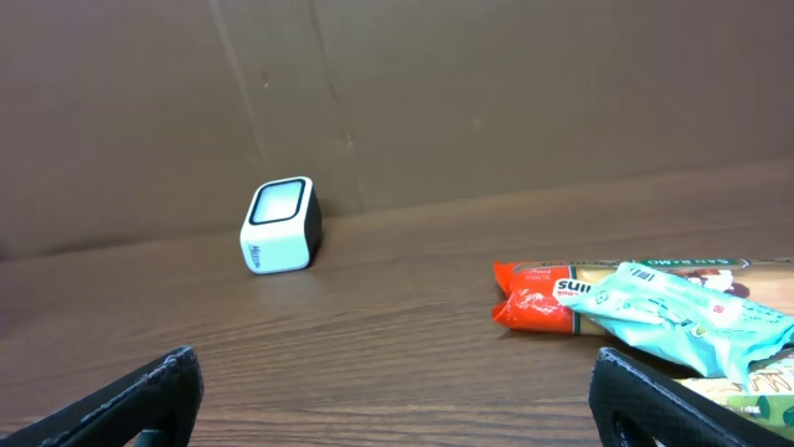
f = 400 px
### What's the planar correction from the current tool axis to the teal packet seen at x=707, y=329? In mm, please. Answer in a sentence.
The in-plane displacement from the gripper axis to the teal packet seen at x=707, y=329 amounts to 192 millimetres to the right and 91 millimetres down.

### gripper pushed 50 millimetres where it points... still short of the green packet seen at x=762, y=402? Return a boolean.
True

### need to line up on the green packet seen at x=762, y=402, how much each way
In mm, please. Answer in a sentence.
Shift it 189 millimetres to the right and 98 millimetres down.

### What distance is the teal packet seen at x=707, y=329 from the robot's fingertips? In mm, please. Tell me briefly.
Approximately 247 millimetres.

